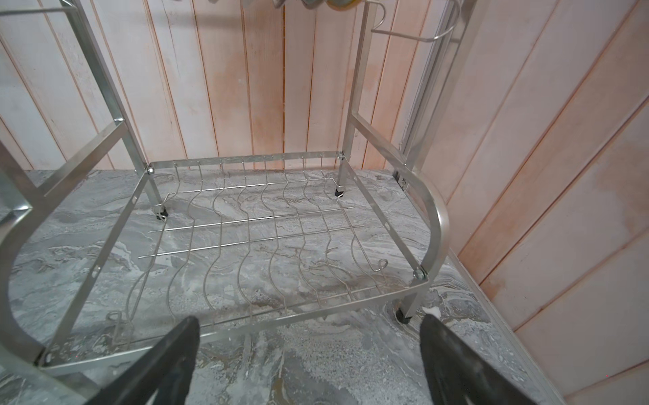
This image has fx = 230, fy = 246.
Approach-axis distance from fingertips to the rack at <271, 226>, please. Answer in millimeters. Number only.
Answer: 247
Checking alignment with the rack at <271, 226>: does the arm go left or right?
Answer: left
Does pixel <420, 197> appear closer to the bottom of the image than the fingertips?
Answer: no
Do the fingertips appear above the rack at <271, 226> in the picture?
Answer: no
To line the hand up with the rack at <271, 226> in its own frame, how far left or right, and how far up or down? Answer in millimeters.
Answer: 56 to the left, 115 down
